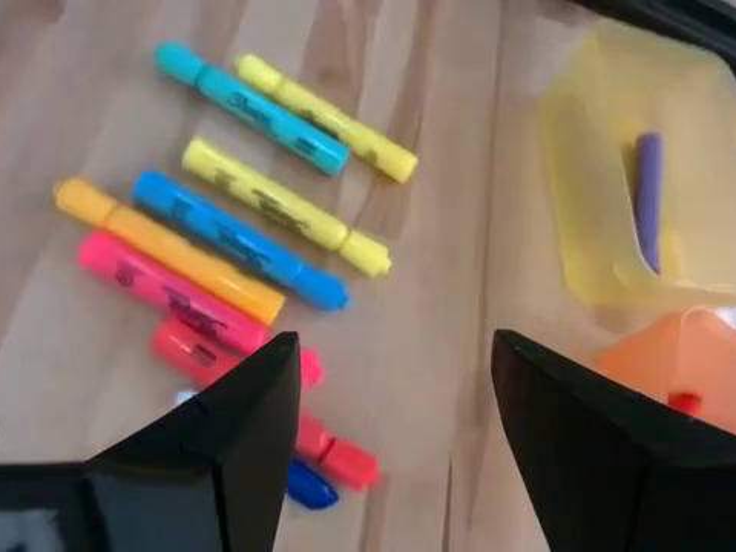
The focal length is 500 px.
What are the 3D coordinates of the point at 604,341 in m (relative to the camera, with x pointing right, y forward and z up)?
(0.155, 0.329, -0.043)

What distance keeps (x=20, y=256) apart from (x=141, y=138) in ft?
0.281

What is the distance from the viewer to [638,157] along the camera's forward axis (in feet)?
1.269

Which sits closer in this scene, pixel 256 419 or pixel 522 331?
pixel 256 419

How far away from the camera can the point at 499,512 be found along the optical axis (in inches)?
10.51

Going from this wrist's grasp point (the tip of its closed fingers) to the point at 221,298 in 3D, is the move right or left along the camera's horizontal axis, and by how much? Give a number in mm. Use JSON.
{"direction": "left", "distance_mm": 80}

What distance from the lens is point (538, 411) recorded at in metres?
0.087

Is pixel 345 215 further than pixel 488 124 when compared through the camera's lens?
No

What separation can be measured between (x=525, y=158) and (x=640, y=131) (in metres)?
0.127

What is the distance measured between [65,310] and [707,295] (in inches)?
13.43

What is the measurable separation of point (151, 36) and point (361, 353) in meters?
0.222

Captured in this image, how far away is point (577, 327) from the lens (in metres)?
0.326

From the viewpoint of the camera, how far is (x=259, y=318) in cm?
24.4

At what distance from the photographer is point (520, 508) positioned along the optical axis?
27.2 cm

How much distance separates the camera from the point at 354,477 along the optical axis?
235 millimetres

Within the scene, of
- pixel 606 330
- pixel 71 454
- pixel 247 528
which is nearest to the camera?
pixel 247 528

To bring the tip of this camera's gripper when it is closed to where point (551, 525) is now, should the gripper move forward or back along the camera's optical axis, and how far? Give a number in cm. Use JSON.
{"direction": "back", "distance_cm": 2.5}

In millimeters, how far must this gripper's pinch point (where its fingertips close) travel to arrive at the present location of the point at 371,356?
165

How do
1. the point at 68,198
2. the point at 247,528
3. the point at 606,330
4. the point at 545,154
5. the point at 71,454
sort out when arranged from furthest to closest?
the point at 545,154 > the point at 606,330 > the point at 68,198 > the point at 71,454 > the point at 247,528

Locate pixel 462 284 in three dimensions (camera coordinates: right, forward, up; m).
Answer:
(0.057, 0.307, -0.005)

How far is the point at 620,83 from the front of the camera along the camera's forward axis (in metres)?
0.376

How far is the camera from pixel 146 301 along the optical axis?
0.241m

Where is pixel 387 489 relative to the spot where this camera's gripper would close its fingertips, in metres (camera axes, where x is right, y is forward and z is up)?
(0.001, 0.142, -0.089)

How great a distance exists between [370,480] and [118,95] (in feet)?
0.796

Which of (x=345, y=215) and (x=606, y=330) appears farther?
(x=606, y=330)

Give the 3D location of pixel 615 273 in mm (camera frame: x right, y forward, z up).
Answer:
(142, 287, 1)
